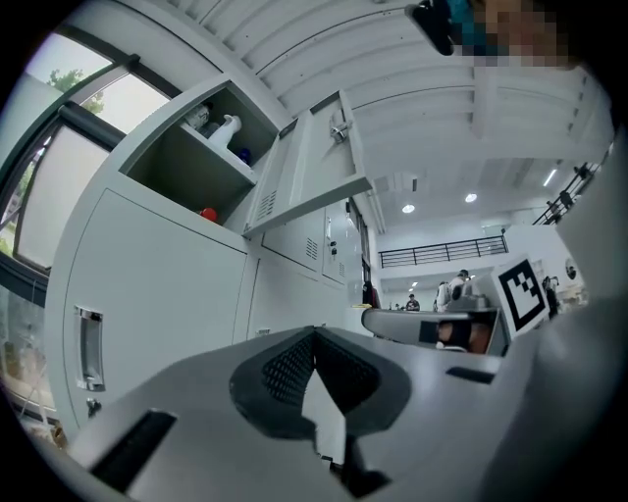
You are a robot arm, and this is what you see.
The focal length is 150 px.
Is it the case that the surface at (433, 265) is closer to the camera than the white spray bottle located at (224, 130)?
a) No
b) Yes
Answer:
a
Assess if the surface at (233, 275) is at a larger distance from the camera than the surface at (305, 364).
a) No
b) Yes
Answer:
b
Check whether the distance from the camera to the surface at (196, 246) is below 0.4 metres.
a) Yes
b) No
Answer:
a
